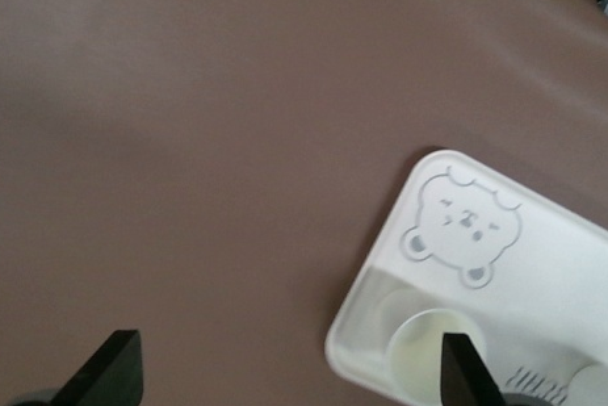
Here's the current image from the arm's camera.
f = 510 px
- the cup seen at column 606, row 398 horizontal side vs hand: right
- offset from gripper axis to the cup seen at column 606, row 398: 26.7 cm right, 17.4 cm down
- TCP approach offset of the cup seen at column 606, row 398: 28.1 cm
